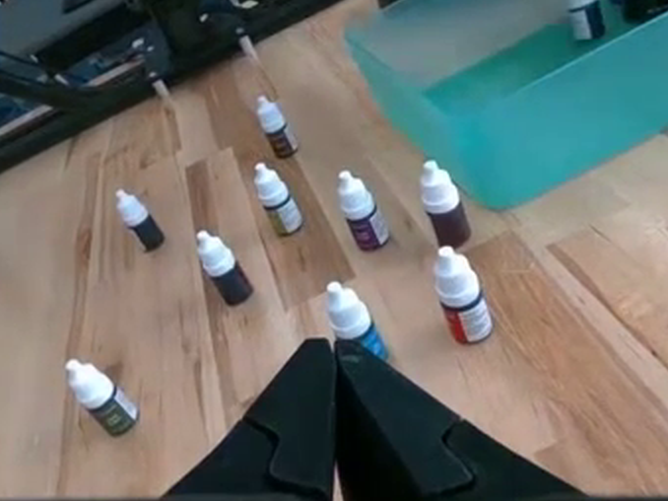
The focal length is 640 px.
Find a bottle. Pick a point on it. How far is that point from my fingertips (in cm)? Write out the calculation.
Where the fingertips would meet: at (338, 363), depth ≈ 10.9 cm
Bottle: at (272, 190), depth ≈ 39.5 cm
Ahead = object depth − fingertip depth = 39.5 − 10.9 = 28.6 cm
Right of the fingertips ≈ -1.3 cm
Down from the fingertips ≈ -5.8 cm
Total distance = √(ahead² + right² + down²) = √(28.6² + (-1.3)² + (-5.8)²) = 29.2 cm
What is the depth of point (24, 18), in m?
1.099
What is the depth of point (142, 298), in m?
0.424
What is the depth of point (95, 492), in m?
0.313
